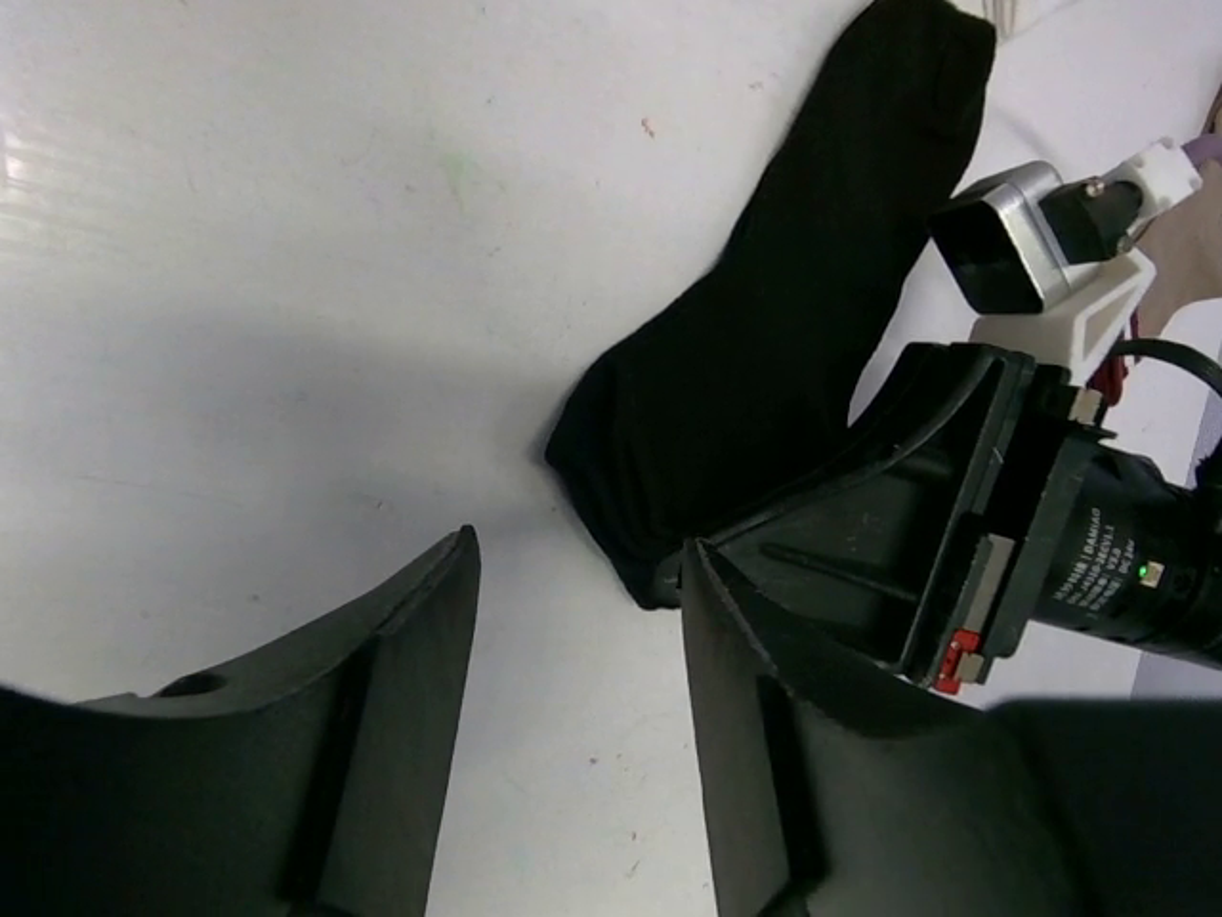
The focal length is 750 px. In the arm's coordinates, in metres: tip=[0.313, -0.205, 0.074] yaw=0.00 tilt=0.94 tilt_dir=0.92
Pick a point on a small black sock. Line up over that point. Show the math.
Small black sock: pixel (718, 402)
Going straight down, the gripper lands at: (434, 496)
Offset right in the picture ≈ 0.098 m
Offset up in the picture ≈ 0.020 m
Picture right, in the arm's axes = (cos(yaw), sin(yaw)) = (cos(0.00), sin(0.00)) = (1.000, 0.000)
Picture up, in the arm's axes = (-sin(yaw), cos(yaw)) = (0.000, 1.000)
Move = offset right × picture right + offset up × picture up = 0.098 × (1.000, 0.000) + 0.020 × (0.000, 1.000) = (0.098, 0.020) m
Target = tip + move = (0.313, -0.205) + (0.098, 0.020) = (0.411, -0.185) m
Distance to move = √(0.098² + 0.020²) = 0.100 m
Lined up before moving (within 0.02 m)? 0.100 ≥ 0.02, so no
